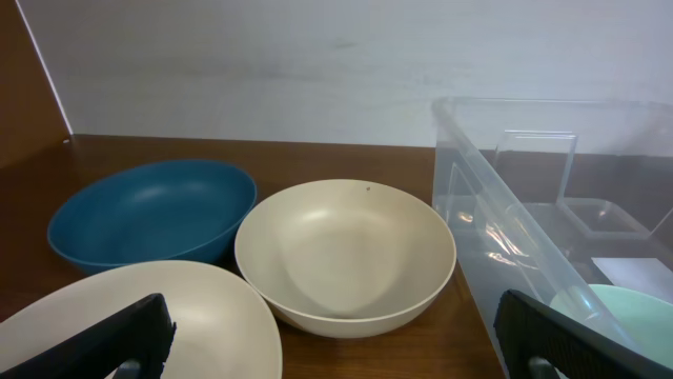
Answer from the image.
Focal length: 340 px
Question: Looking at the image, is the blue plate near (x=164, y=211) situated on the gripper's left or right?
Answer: left

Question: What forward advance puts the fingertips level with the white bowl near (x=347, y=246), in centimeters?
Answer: 23.7 cm

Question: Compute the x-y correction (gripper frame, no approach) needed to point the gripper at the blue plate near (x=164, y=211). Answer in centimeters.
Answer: 21.8 cm to the left, then 13.9 cm down

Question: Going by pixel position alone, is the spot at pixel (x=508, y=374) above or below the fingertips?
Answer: below

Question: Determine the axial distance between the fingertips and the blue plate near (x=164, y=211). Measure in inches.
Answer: 11.8 in

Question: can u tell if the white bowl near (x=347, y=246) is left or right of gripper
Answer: right

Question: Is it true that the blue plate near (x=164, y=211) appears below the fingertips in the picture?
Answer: no

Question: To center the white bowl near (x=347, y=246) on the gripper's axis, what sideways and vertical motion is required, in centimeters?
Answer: 1.1 cm to the right, then 14.7 cm down

